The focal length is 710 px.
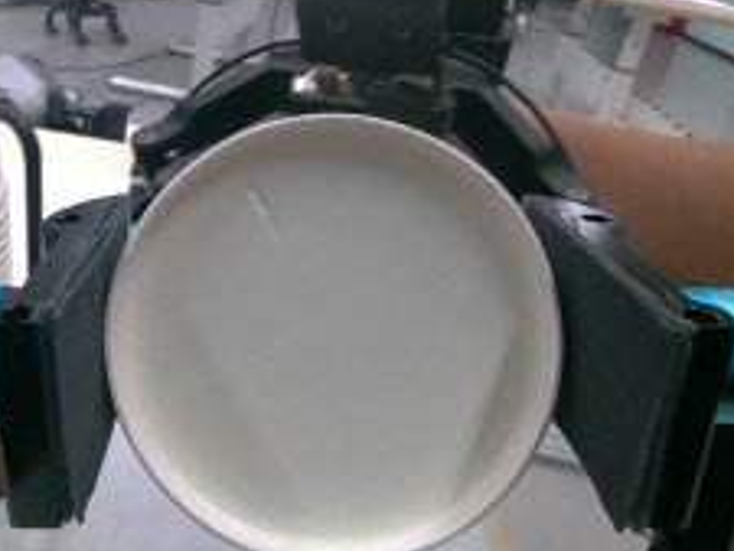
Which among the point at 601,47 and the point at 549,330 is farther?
the point at 601,47

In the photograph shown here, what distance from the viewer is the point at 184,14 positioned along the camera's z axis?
3.853 meters

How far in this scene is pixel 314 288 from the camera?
0.094 metres

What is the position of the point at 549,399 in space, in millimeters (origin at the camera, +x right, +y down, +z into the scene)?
(23, 16, 96)

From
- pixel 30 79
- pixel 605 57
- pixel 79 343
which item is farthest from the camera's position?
pixel 605 57

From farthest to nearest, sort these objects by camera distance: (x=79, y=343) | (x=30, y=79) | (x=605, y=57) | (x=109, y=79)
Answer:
(x=605, y=57), (x=109, y=79), (x=30, y=79), (x=79, y=343)

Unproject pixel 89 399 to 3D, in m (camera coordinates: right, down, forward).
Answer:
(-0.035, 0.016, 0.085)

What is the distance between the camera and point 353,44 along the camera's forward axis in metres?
0.198

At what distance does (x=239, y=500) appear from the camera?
9.3 cm

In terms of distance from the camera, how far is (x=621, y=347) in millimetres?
89

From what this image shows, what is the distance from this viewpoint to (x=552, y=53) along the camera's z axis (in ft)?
11.864

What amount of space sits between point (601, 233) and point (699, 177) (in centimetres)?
28.0

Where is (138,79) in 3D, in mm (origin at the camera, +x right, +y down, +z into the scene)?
(-916, -786, 2715)

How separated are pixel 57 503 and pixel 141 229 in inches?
1.37

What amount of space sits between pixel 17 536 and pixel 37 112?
5.961 feet

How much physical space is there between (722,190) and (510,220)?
29.6cm

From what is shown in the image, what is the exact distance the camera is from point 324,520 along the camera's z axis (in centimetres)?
9.4

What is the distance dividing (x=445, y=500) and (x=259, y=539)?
0.081 ft

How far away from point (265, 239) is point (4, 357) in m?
0.035

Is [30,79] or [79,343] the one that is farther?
[30,79]

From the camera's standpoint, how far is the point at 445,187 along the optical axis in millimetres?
94

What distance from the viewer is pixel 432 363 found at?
0.096 m

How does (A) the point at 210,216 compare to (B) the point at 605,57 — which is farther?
(B) the point at 605,57
